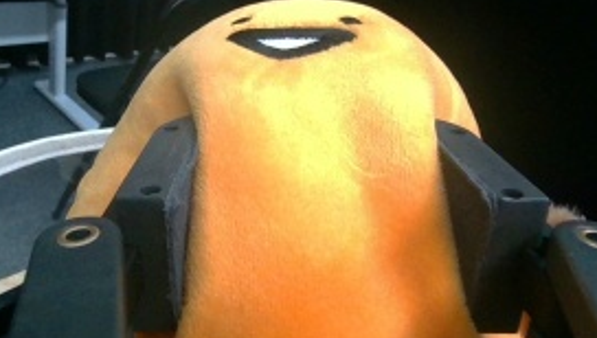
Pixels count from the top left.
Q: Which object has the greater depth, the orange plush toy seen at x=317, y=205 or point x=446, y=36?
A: point x=446, y=36
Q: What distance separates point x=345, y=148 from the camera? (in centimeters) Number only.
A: 9.2
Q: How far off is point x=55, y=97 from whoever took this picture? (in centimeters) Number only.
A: 173.2
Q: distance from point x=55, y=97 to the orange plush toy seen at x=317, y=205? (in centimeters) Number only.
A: 190.6
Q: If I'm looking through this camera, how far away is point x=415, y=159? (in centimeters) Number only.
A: 9.2
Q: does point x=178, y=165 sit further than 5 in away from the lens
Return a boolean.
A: false
